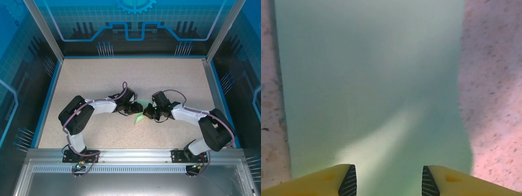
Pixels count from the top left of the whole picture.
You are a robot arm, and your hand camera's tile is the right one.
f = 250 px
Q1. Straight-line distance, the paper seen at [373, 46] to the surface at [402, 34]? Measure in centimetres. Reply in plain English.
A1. About 1.7 cm, straight-line.

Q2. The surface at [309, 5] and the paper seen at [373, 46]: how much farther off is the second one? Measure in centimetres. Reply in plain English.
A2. The gap is 2.1 cm.

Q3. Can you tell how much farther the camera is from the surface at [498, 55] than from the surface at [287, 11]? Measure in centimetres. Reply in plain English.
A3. Estimated 8.9 cm.

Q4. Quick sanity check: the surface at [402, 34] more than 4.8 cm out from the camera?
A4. Yes.

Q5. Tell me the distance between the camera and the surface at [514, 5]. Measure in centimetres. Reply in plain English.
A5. The camera is 16.7 cm from the surface at [514, 5].

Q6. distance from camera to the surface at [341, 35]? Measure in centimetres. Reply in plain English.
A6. 9.3 cm.

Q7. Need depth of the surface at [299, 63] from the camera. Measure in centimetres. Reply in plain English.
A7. I'd estimate 8.6 cm.

